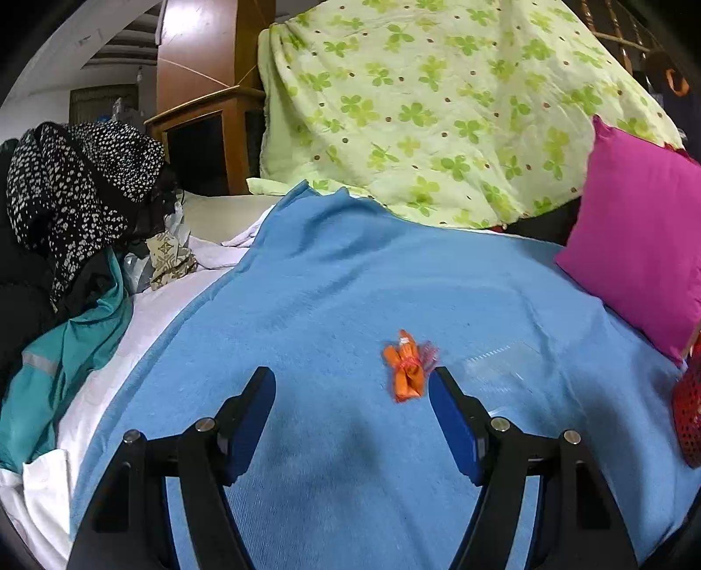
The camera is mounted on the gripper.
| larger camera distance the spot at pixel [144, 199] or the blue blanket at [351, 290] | The spot at pixel [144, 199]. |
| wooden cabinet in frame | YES. |
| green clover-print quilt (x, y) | [438, 110] |
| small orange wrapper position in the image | [405, 372] |
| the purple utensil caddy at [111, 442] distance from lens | Purple utensil caddy not found. |
